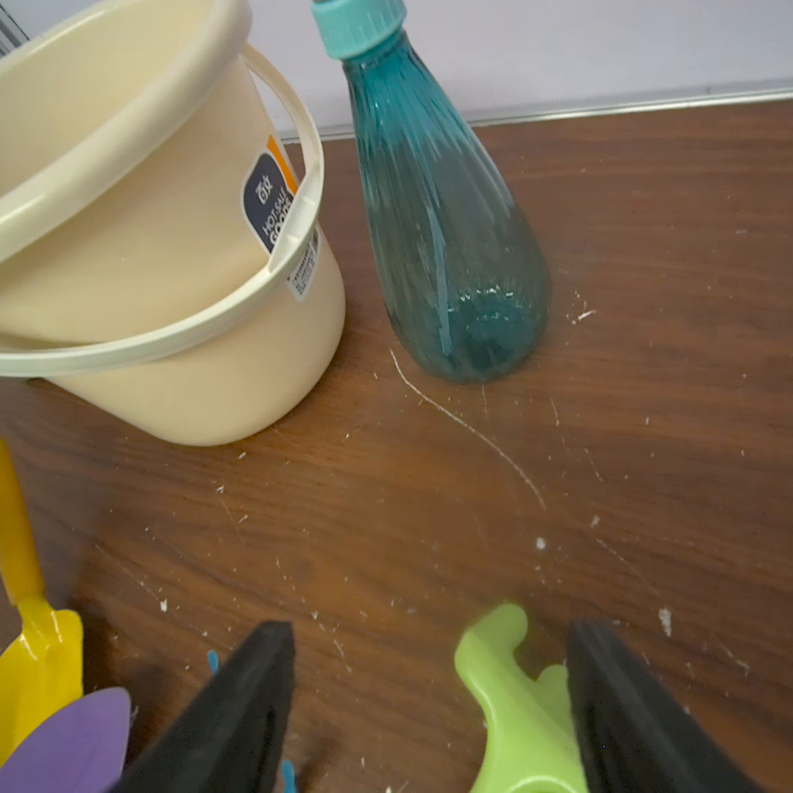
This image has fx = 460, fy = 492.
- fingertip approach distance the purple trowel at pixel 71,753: 0.06 m
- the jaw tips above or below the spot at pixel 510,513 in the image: below
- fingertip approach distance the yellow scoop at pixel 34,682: 0.10 m
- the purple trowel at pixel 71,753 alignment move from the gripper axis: left 0.17 m, then down 0.17 m
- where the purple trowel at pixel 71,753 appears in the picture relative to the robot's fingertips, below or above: below
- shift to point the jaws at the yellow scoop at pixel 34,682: left 0.22 m, then down 0.18 m
